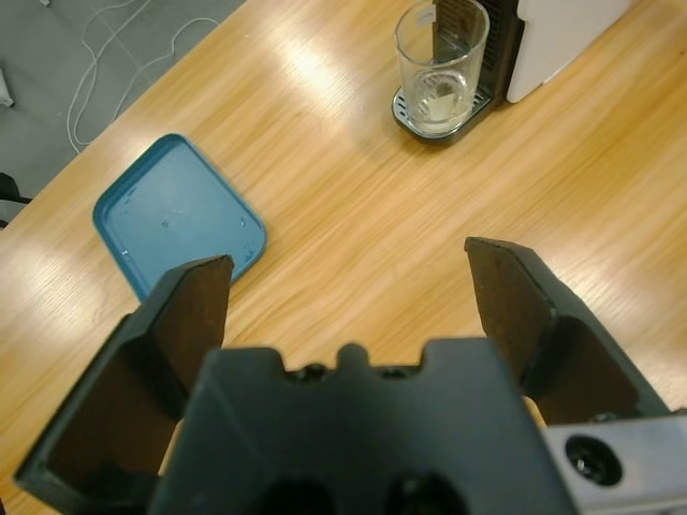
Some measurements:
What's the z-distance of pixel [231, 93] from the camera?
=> Roughly 43.0 cm.
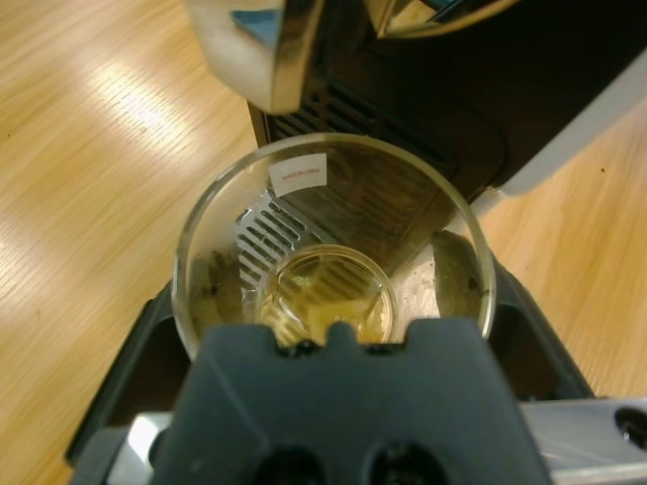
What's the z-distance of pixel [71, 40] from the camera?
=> Roughly 22.2 cm.
